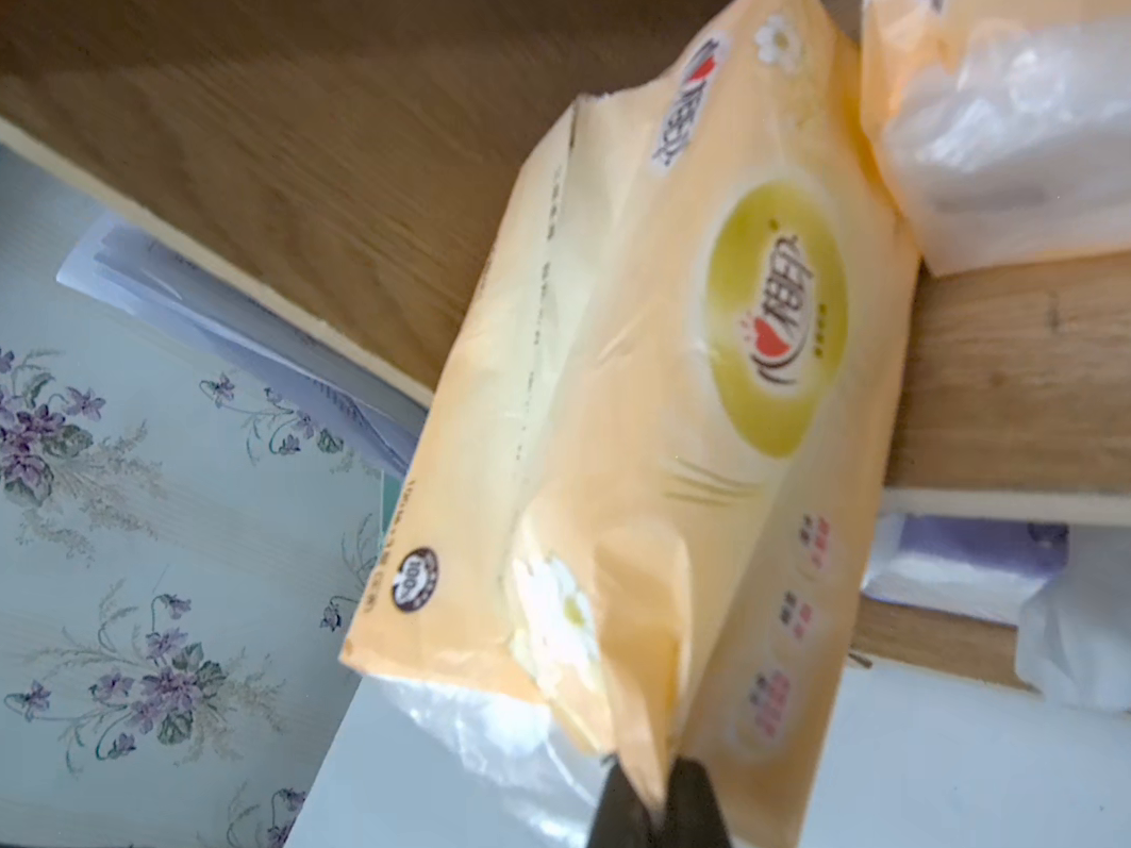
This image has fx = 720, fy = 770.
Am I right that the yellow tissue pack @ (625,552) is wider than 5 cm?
yes

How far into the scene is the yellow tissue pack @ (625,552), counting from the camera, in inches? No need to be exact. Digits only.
4

